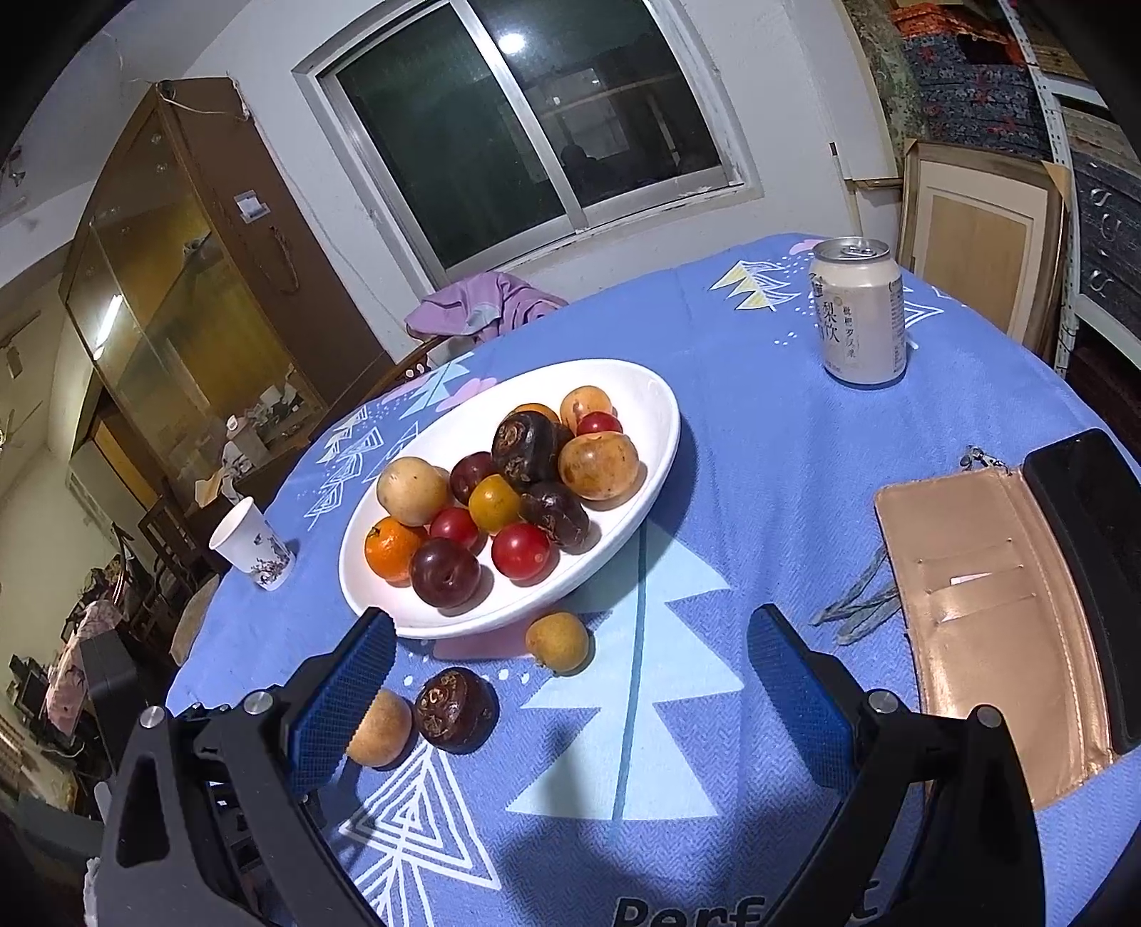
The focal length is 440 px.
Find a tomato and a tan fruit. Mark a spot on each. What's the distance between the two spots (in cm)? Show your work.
Tomato: pixel (520, 548), depth ≈ 22.5 cm
Tan fruit: pixel (378, 741), depth ≈ 17.7 cm
Gap in the image plane ≈ 11.8 cm
Depth gap = 22.5 - 17.7 = 4.8 cm
Distance = √(gap in the image plane² + depth gap²) = √(11.8² + 4.8²) = 12.7 cm
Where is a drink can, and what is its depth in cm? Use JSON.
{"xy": [857, 281], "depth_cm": 19.9}
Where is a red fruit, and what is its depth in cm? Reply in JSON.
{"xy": [453, 523], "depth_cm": 26.3}
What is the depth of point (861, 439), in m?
0.22
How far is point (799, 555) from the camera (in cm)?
18.5
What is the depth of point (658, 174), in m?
1.14
